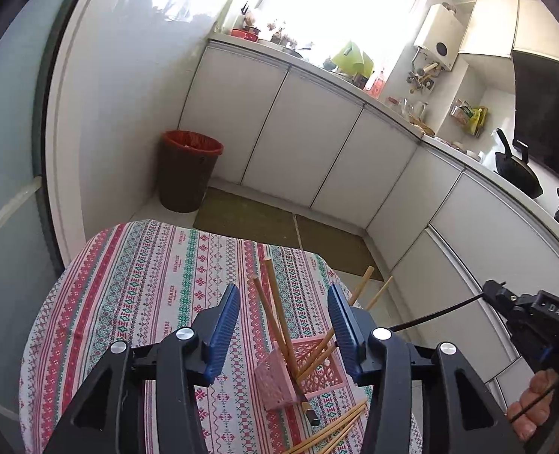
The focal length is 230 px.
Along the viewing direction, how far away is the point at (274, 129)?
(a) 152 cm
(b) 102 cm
b
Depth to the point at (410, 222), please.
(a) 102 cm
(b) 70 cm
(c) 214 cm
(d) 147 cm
a
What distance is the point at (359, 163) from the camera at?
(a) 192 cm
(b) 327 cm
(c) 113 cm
c
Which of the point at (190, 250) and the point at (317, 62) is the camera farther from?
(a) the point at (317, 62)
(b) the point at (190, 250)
a
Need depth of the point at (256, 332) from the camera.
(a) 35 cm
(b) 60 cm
a
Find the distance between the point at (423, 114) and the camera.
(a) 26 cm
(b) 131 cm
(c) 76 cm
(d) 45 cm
b
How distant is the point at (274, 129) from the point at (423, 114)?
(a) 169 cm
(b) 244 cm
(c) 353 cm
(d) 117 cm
d
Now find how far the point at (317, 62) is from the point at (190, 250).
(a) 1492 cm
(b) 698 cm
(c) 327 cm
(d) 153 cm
d
